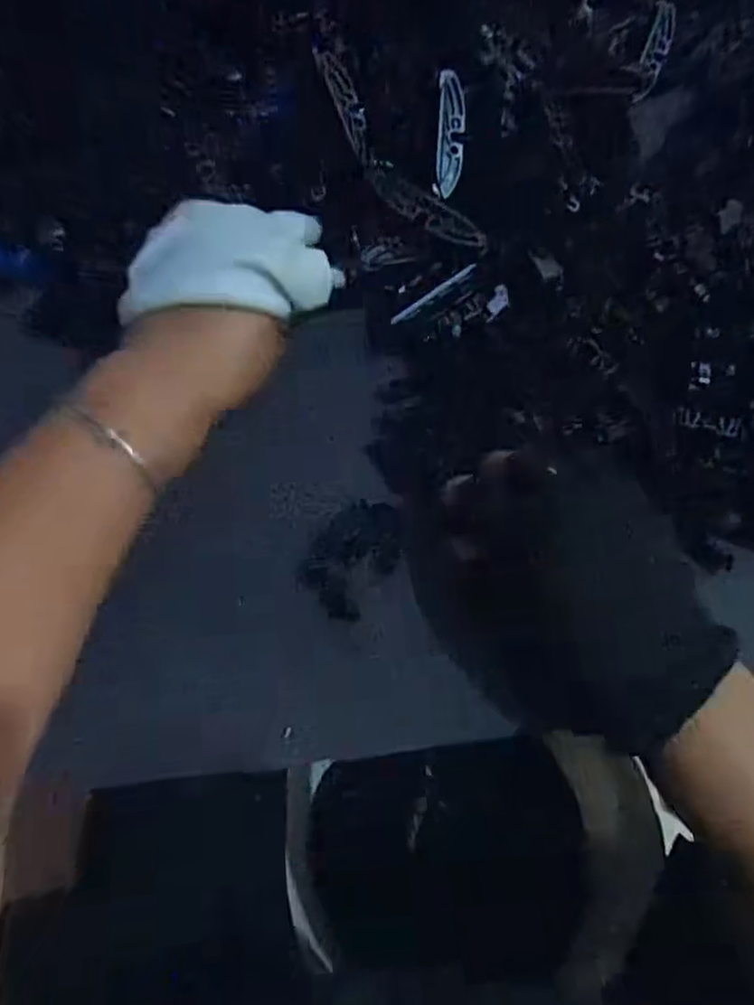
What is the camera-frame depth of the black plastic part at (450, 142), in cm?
42.2
